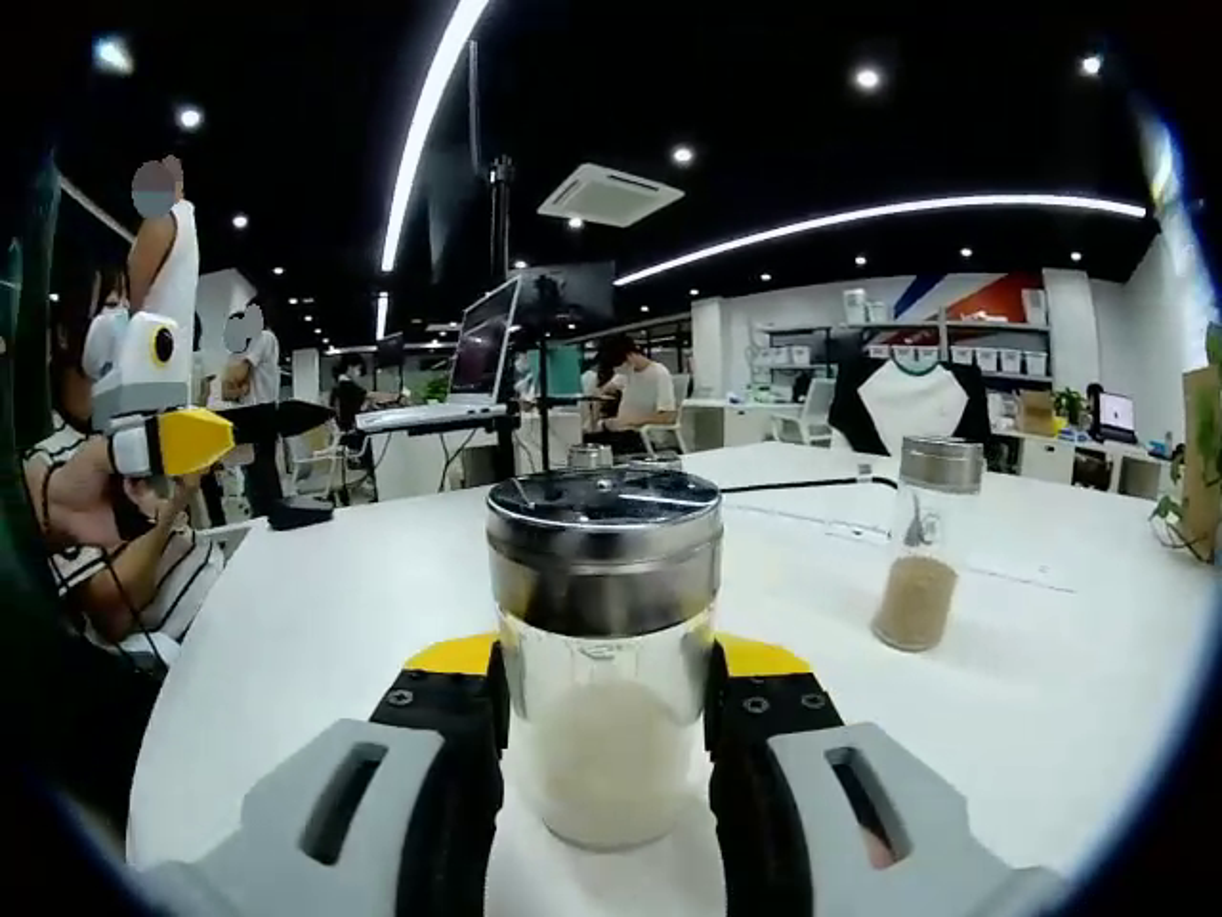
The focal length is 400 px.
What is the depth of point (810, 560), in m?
0.312
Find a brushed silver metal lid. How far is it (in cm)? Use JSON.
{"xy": [600, 514], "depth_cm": 7.6}
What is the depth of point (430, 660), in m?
0.083
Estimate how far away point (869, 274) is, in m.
4.124
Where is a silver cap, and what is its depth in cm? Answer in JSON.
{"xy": [940, 463], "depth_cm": 15.6}
